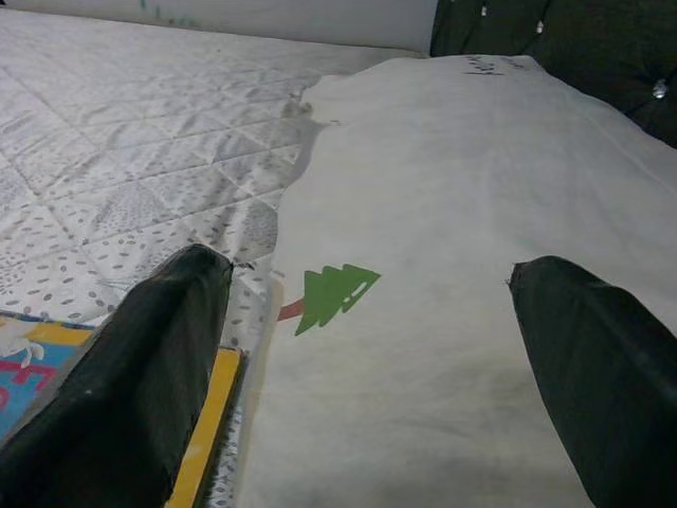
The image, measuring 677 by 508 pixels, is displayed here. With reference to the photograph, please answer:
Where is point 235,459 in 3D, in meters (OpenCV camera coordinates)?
(-0.063, 0.127, 0.261)

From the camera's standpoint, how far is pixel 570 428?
0.079 m

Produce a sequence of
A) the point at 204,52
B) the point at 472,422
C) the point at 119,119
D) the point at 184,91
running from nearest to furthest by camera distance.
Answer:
1. the point at 472,422
2. the point at 119,119
3. the point at 184,91
4. the point at 204,52

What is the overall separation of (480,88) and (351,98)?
132mm

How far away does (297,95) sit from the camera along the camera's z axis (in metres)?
0.843

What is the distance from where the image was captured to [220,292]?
9.5 centimetres

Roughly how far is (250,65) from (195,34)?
352 millimetres

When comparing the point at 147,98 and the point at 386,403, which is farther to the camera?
the point at 147,98

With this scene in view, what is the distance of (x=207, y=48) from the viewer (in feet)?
3.639

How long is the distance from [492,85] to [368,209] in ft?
0.577

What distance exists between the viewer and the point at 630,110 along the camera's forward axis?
421 mm

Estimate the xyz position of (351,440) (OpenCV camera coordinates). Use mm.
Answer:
(5, 75, 170)

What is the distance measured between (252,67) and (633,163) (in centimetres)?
91.0

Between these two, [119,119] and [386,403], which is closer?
[386,403]

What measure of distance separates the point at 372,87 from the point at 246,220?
0.631 feet

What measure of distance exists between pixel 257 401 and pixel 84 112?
0.660m

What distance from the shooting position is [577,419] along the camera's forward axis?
0.077 metres

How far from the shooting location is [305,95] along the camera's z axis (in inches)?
22.41

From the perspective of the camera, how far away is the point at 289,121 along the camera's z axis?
72.6 cm

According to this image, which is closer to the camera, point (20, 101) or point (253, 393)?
point (253, 393)

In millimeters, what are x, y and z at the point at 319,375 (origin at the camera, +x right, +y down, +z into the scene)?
(-8, 56, 193)

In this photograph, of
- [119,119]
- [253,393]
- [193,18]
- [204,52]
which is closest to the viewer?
[253,393]

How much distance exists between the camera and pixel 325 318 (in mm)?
212
